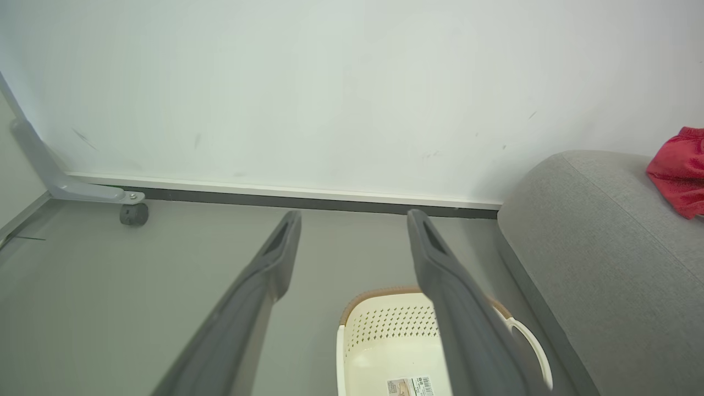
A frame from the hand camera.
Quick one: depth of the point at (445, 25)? 0.508m.
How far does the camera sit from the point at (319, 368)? 0.482m.
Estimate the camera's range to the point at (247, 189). 0.702m.
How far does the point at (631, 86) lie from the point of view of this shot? 0.609m.
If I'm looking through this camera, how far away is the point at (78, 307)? 0.479m.
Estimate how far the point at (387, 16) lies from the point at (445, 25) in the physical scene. 0.117m.
